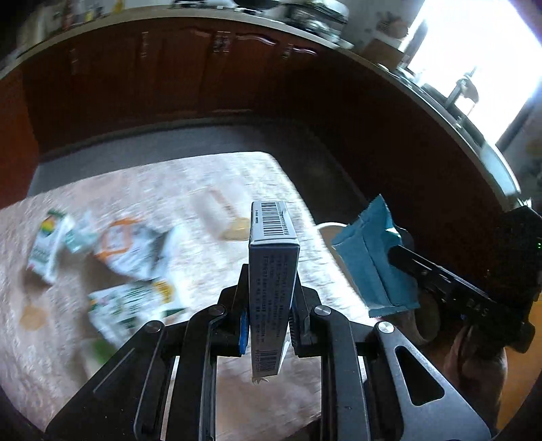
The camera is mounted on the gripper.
Find the depth of the spot at x=369, y=141.
Around 115.5 centimeters.
From where this photo was taken, how far away is the spot at x=241, y=84?
Around 111.4 centimeters.
Depth of the spot at x=332, y=145 minus depth of the spot at x=390, y=248?
Around 127.4 centimeters.
